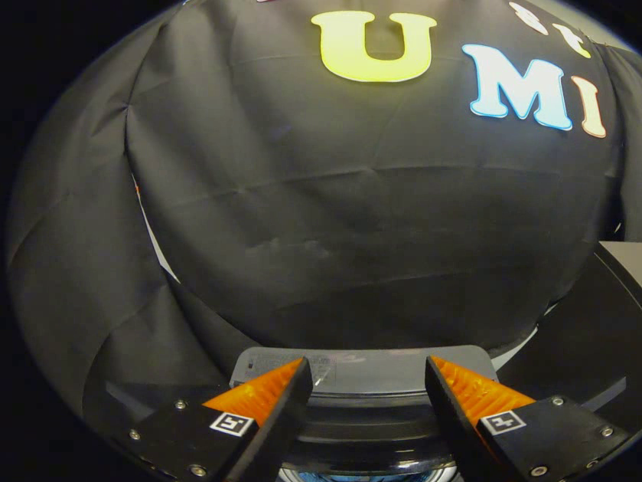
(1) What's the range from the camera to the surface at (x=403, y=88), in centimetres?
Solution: 50.2 centimetres
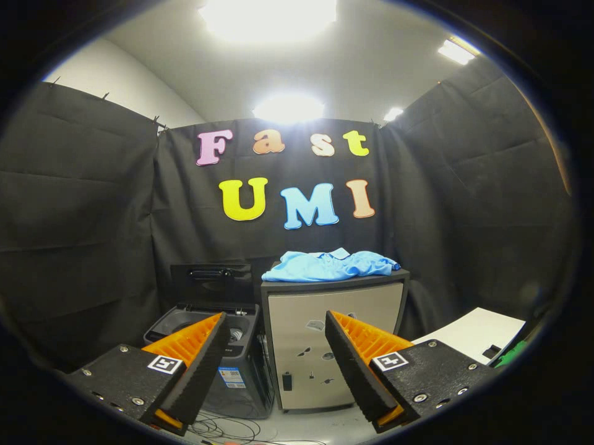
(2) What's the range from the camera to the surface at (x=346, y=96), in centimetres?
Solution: 231.0 centimetres
